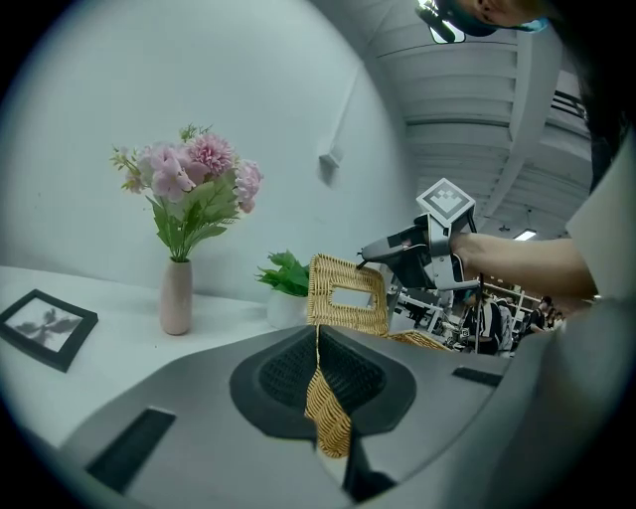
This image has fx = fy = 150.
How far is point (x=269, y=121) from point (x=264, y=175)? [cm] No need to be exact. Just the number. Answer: 18
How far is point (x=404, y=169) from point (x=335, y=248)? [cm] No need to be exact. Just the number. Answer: 145
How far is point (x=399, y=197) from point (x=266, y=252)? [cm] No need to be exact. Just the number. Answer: 154
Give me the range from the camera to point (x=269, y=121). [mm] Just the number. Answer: 361
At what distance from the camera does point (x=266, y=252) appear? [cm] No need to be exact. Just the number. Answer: 47
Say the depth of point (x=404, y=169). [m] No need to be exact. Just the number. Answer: 1.42
